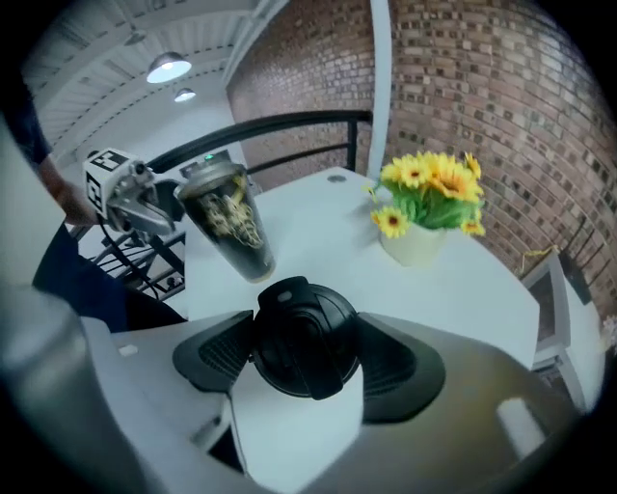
Give the pixel coordinates of a black round lid.
=> (303, 335)
Let me know the depth of the spot at pixel (365, 160). Roughly is fine.
=> ~105 cm
What distance separates the spot at pixel (337, 126) from the camera? Roughly is fine.
=> ~107 cm
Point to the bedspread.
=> I can't find the bedspread in this picture.
